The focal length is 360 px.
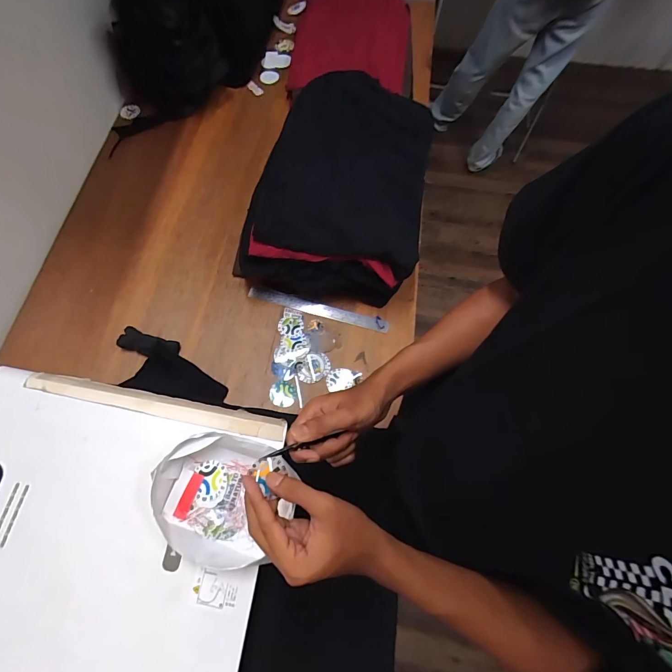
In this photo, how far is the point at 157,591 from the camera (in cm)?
47.9

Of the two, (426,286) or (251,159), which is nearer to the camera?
(251,159)

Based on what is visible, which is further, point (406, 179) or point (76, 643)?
point (406, 179)

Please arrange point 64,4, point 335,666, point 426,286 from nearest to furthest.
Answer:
point 335,666 → point 64,4 → point 426,286

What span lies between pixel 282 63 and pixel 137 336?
97.8 cm

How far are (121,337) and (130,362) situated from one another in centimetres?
5.8

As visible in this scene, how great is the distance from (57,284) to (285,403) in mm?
625

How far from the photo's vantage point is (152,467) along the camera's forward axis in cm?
52.7

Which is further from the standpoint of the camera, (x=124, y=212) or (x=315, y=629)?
(x=124, y=212)

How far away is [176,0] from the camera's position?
73.4 centimetres

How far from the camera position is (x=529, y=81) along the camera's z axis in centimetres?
168.5

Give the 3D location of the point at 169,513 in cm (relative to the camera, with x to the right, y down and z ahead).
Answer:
(-24.1, 25.4, 50.0)

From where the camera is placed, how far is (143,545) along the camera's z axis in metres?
0.50

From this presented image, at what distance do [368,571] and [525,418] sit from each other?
347 millimetres

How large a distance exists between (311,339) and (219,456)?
13.15 inches

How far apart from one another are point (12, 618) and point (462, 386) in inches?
27.86

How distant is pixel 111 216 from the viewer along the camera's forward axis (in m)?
0.86

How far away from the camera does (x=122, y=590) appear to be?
0.48 m

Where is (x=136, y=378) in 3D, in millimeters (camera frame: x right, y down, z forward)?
(-427, 89, 734)

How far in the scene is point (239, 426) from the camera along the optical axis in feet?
1.85

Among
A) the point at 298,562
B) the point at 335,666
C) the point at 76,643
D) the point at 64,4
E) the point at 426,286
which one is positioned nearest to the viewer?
the point at 298,562

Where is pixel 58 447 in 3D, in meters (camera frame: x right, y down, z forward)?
(-0.428, 0.171, 0.521)

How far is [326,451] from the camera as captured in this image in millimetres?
401
